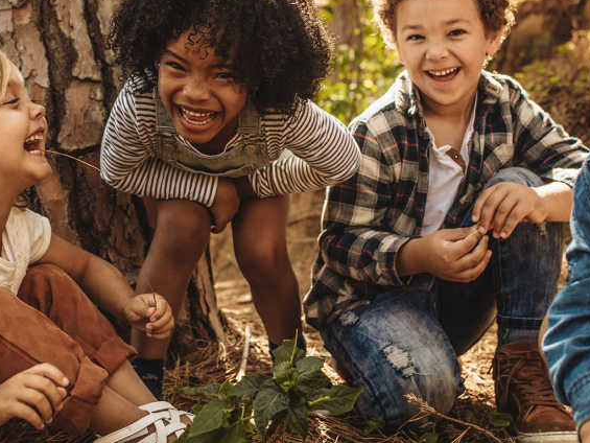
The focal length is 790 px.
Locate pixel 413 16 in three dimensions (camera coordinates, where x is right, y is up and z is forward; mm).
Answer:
(356, 620, 2385)

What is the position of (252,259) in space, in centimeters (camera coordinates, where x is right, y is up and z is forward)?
(-13, -12, 243)

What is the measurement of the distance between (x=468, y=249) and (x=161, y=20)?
102 centimetres

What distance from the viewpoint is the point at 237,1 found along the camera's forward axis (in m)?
2.02

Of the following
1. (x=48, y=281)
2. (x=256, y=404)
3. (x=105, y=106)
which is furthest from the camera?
(x=105, y=106)

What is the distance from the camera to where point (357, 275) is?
2.36 m

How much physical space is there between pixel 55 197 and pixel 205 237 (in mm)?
499

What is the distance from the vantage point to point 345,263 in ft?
7.85

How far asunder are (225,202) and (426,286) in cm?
67

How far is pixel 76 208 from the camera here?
99.1 inches

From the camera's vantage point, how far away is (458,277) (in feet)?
7.16

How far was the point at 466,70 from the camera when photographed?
236 cm

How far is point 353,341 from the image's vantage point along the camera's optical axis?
2339mm

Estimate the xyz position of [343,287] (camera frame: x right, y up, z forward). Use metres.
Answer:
(0.15, -0.21, 2.43)

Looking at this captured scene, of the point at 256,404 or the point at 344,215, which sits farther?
the point at 344,215

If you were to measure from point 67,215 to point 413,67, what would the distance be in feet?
3.88

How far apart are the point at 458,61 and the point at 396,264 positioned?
64 cm

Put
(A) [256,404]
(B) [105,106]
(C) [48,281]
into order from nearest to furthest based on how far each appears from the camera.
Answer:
(A) [256,404] → (C) [48,281] → (B) [105,106]

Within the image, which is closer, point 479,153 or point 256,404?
point 256,404

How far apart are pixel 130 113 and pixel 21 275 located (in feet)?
1.76

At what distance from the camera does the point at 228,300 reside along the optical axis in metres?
3.76

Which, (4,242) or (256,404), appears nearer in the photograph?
(256,404)

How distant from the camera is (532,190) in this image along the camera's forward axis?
2.21m
